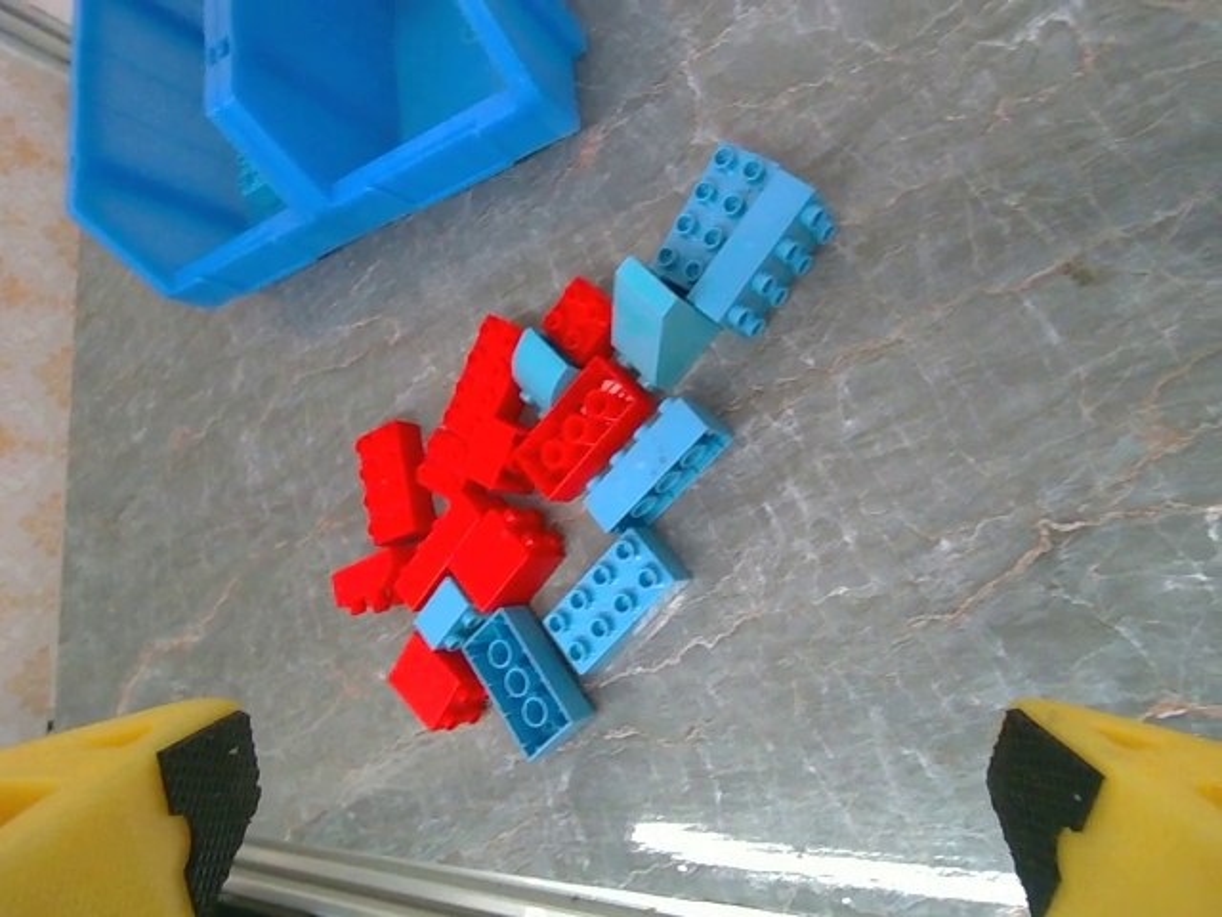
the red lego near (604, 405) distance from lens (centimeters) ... 35
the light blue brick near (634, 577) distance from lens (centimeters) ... 32
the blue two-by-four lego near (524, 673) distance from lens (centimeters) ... 34
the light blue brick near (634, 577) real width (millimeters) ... 33
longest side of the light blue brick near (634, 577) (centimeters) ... 7
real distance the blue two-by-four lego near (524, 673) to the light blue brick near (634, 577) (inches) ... 3
